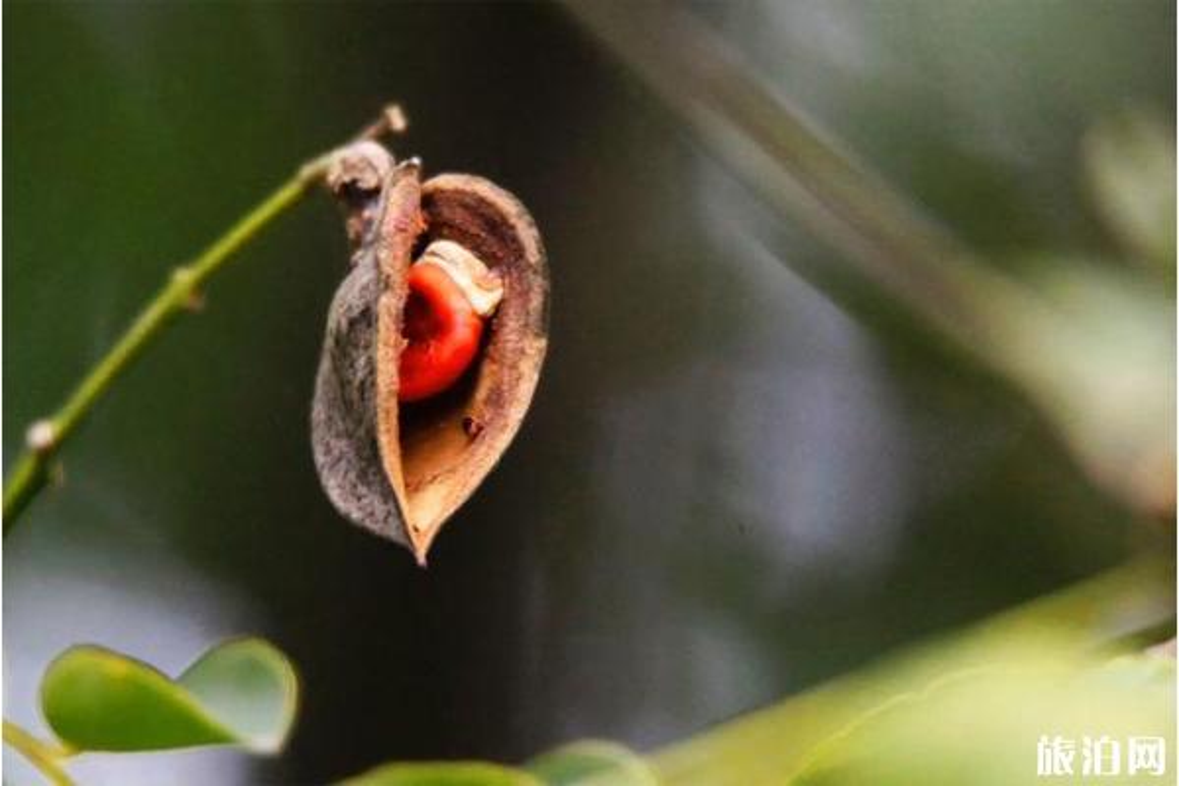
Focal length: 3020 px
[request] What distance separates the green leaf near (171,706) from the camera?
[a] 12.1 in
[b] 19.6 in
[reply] a
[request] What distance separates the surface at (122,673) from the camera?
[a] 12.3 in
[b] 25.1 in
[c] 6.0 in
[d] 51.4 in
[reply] a
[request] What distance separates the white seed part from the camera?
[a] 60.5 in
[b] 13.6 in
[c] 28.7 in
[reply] b
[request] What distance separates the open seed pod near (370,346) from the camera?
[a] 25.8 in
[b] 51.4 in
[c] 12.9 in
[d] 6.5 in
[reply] c
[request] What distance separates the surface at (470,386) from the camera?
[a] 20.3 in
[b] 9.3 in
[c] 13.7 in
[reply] c
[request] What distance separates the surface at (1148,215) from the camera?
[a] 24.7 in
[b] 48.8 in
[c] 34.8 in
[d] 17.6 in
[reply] d
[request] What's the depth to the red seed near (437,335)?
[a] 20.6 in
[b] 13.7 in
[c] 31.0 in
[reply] b
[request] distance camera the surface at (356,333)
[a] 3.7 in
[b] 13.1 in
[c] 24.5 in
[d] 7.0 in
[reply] b
